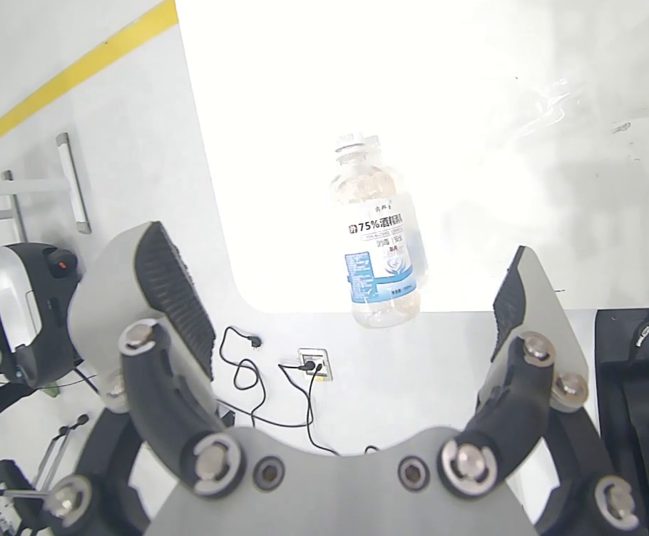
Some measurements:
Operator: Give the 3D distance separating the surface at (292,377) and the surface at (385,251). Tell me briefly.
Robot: 104.5 centimeters
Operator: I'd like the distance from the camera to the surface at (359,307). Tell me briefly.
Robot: That's 32.7 centimeters.
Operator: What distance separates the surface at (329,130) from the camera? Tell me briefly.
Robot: I'd estimate 34.7 centimeters.
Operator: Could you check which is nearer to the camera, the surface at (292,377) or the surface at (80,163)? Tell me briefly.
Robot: The surface at (292,377) is closer.
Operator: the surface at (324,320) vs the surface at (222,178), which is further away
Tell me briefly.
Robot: The surface at (324,320) is deeper.
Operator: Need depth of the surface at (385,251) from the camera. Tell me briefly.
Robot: Somewhere near 30.5 centimeters.
